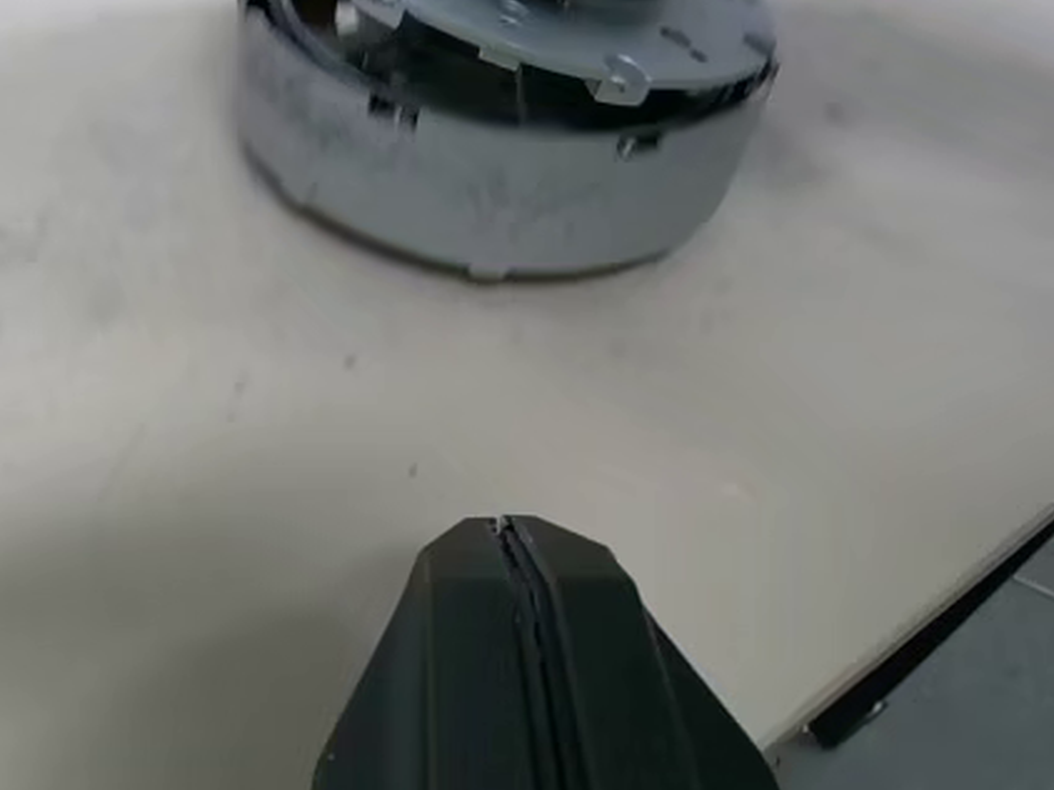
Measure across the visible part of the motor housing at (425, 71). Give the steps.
Real span ≈ 8.3 cm
Edge pixels: (233, 71), (775, 71)
Apparent span = 775 - 233 = 542 px
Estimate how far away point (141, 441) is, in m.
0.126
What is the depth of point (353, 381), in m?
0.136
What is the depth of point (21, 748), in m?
0.095
